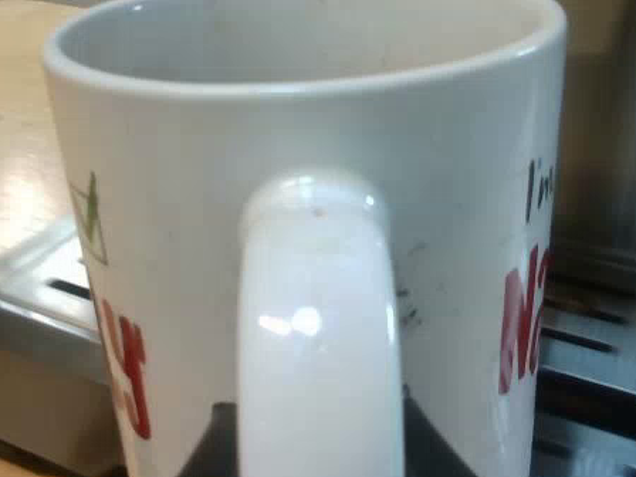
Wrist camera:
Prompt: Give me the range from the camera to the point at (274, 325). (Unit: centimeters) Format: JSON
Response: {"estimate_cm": 8.7}

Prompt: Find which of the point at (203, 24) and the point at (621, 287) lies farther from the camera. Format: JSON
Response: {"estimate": "point at (621, 287)"}

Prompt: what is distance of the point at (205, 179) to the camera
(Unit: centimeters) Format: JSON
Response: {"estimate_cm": 11.4}

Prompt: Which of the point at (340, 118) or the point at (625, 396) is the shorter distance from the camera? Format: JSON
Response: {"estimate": "point at (340, 118)"}

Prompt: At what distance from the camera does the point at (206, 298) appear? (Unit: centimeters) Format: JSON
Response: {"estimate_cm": 12.4}

